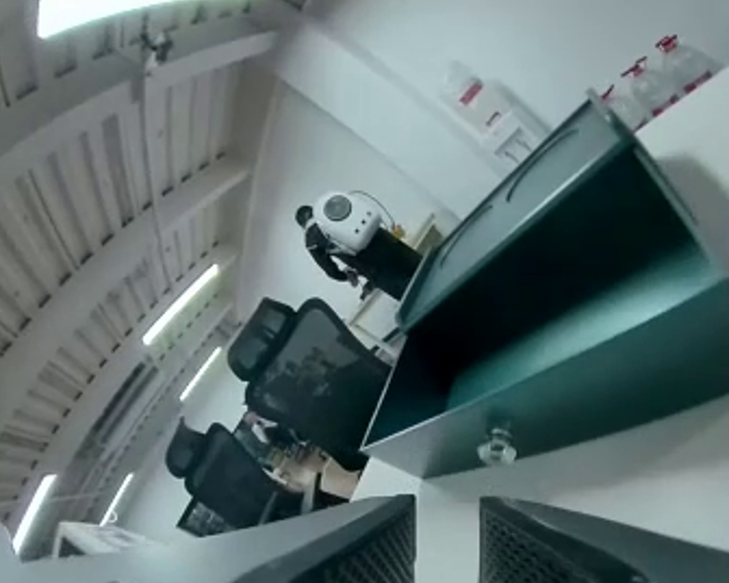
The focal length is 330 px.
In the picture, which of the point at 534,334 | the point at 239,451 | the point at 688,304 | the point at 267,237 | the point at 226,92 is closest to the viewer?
the point at 688,304

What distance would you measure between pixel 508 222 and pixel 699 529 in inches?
7.75

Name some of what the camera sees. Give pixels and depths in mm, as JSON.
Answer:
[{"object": "small metal latch knob", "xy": [497, 443], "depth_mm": 131}, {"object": "box", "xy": [593, 315], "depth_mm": 166}]

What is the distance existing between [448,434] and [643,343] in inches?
4.24

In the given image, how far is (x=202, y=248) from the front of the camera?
4.220 m

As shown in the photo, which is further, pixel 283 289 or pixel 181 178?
pixel 283 289

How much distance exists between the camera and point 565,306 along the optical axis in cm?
19.5

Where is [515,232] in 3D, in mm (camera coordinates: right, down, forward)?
(90, -38, 186)

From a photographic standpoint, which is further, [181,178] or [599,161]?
[181,178]

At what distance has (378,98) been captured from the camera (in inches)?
89.39

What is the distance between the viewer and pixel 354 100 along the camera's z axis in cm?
237.2

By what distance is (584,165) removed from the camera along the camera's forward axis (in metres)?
0.149

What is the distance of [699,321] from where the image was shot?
0.062 metres

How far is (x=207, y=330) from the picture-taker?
15.713ft

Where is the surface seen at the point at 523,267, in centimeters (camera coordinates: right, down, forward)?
(10.5, -1.8, 20.3)

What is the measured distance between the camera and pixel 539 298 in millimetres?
209

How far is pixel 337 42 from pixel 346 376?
2337 mm

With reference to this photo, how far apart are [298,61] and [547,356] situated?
9.686 feet
